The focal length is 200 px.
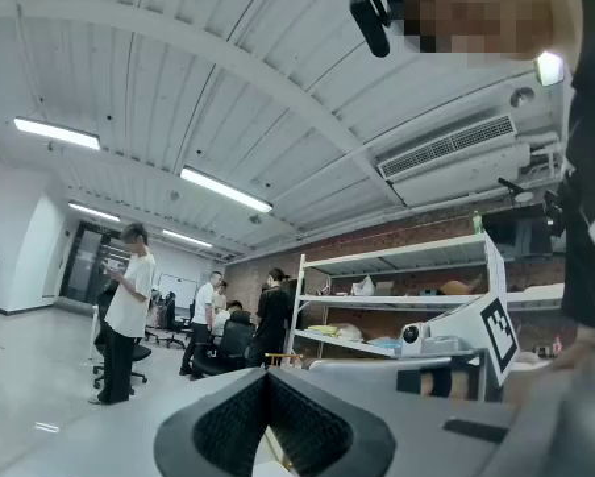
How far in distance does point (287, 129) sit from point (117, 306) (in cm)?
223.5

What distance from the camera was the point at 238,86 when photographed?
1.50 metres

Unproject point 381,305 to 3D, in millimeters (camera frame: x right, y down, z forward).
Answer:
(928, 699, 2045)

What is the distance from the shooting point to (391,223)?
2557 millimetres

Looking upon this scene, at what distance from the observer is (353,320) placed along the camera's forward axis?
7.777ft

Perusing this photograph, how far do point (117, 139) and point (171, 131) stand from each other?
2.853 feet

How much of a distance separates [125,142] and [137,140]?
0.22m

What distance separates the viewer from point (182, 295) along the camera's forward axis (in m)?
4.67

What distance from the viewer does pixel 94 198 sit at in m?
3.05

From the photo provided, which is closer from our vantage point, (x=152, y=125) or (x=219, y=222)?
(x=152, y=125)

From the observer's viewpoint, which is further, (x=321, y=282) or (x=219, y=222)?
(x=219, y=222)

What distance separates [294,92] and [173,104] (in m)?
1.21

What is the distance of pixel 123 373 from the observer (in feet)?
3.10

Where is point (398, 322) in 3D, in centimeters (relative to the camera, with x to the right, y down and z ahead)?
(112.3, 87.1, 196.9)

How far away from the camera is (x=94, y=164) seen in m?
2.18

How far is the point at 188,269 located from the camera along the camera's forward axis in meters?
4.94

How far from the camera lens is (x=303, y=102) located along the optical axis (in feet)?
5.01

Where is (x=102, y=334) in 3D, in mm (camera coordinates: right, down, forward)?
(-2026, 955, 1303)

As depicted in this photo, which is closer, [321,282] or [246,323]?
[246,323]

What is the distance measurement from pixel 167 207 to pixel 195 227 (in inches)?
37.80

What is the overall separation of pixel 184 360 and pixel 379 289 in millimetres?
2815

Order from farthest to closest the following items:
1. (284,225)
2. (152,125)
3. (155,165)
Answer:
(284,225), (155,165), (152,125)

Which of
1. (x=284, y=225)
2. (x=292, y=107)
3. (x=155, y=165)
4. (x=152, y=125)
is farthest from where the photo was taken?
(x=284, y=225)
